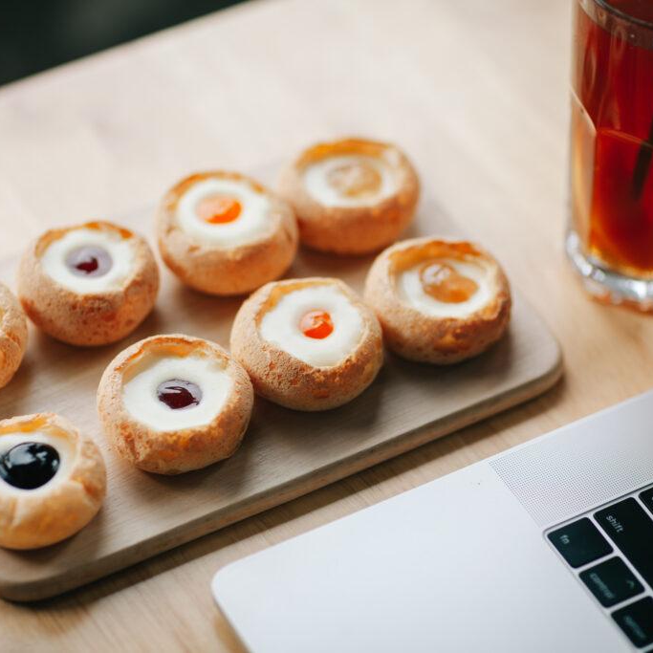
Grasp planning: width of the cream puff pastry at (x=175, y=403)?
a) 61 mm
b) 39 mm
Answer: a)
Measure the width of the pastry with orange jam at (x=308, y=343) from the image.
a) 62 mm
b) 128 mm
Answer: a)
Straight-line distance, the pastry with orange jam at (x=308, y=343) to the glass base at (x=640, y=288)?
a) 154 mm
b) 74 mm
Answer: a)
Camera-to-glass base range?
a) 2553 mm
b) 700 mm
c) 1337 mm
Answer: b)
